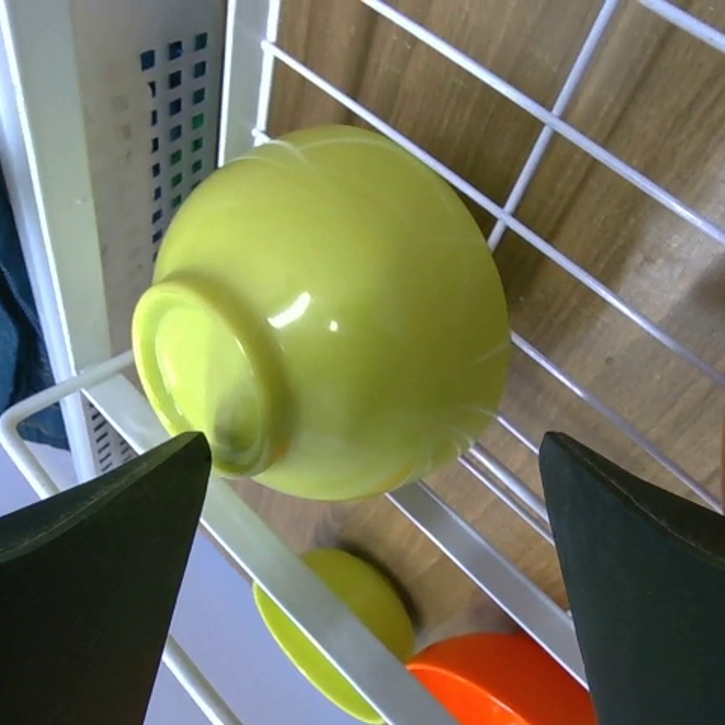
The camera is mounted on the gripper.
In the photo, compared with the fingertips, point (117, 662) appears lower.
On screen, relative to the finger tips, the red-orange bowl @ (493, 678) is lower.
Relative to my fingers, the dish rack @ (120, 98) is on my left.
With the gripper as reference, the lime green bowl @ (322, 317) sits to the left.
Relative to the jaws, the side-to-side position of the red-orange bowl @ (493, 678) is 4.5 centimetres right.
